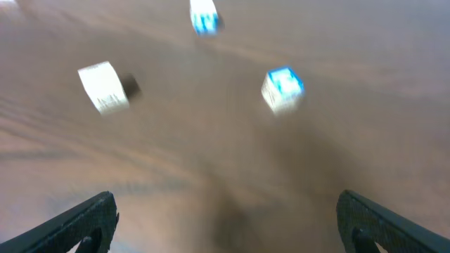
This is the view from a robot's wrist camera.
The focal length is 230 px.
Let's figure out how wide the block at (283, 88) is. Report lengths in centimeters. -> about 4.5 centimeters
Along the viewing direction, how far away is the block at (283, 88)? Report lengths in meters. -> about 0.233 meters
